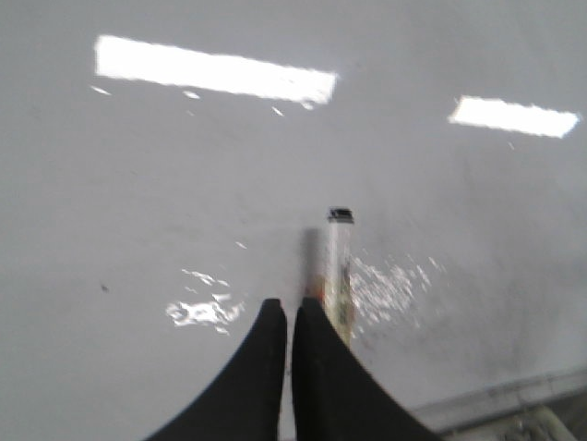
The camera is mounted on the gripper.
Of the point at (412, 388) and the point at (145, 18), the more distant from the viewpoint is the point at (412, 388).
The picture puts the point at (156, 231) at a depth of 25 cm.
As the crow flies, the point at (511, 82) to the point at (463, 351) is 24 cm.
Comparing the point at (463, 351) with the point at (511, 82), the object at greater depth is the point at (511, 82).
